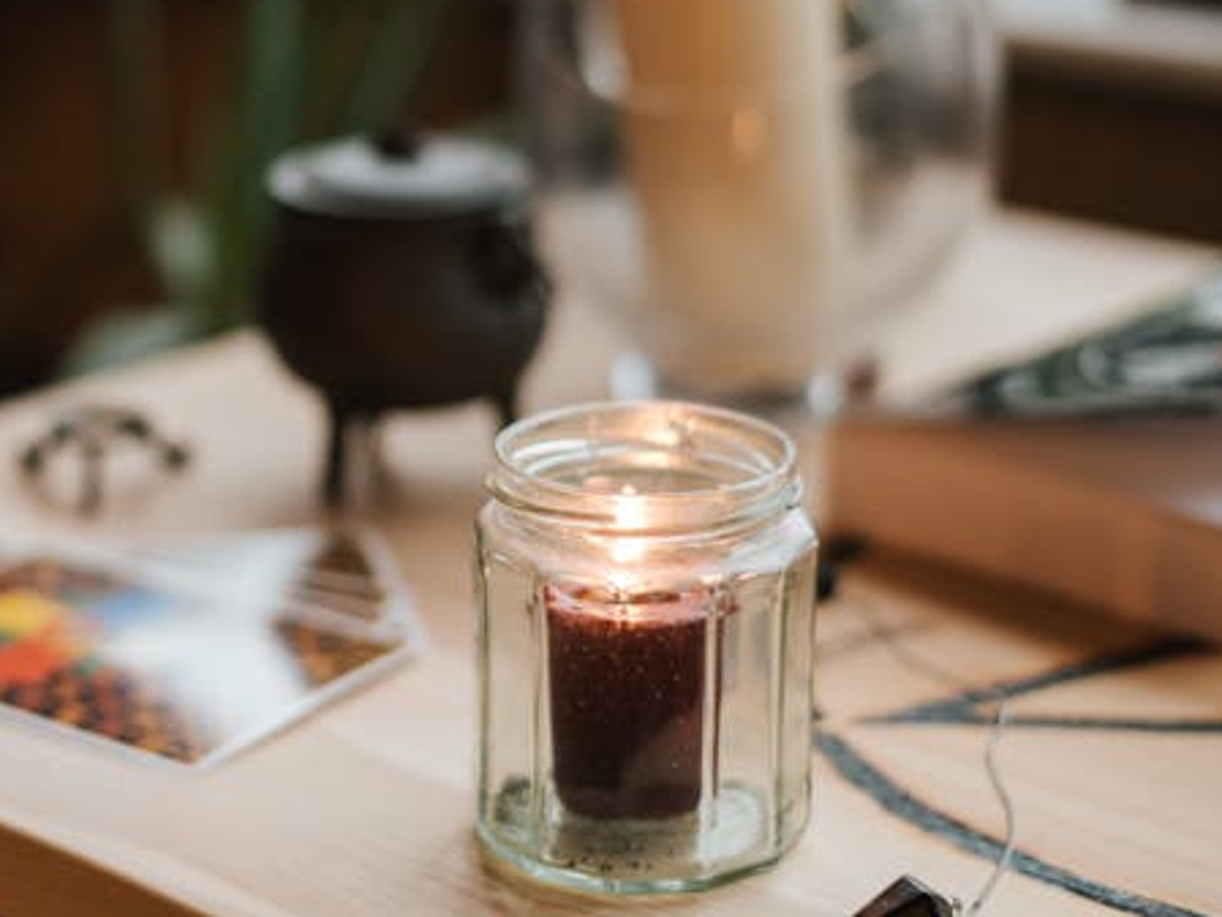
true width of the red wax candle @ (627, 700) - 4 cm.
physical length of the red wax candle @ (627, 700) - 5 cm.
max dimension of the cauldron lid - 8 cm.
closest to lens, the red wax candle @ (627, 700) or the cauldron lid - The red wax candle.
